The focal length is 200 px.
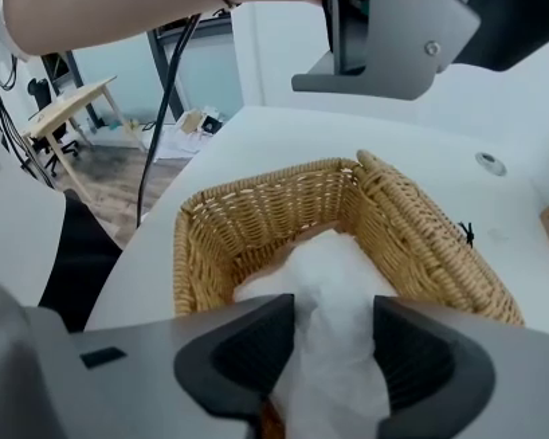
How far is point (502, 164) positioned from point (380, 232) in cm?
37.7

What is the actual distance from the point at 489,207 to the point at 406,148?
6.62 inches

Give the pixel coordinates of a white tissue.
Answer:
(329, 313)

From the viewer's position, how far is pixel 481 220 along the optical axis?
0.179 m

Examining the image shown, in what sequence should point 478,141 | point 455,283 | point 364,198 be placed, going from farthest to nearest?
point 478,141, point 364,198, point 455,283

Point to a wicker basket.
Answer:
[419,227]

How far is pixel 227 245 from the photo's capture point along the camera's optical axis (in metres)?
0.183

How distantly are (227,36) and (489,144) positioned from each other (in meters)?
1.532

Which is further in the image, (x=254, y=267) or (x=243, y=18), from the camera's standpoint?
(x=243, y=18)

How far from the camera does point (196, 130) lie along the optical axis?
1508 mm

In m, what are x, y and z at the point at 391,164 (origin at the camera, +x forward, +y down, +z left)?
(0.264, -0.083, -0.175)

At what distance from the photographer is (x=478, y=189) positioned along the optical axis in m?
0.204

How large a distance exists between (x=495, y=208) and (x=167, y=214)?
467mm

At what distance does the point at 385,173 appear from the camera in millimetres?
117

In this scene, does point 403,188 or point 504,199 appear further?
point 504,199

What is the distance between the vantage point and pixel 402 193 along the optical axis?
106 millimetres

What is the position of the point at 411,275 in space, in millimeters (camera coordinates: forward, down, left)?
(105, 38, -82)

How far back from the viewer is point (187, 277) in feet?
0.365

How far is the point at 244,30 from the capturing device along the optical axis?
831 mm
